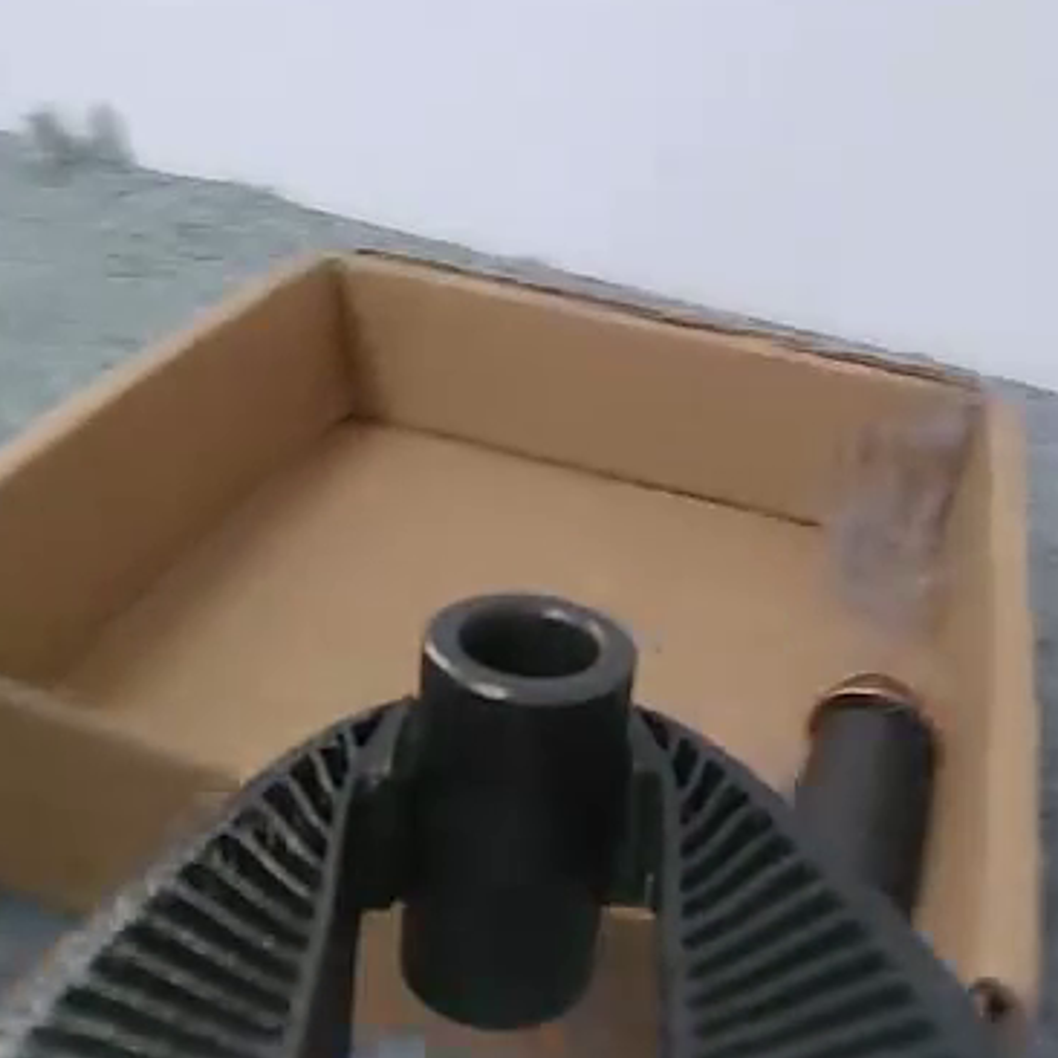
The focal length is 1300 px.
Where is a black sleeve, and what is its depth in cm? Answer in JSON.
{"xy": [513, 828], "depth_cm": 11.3}
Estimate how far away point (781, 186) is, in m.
0.401
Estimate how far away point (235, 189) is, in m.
0.468
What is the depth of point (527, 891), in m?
0.116
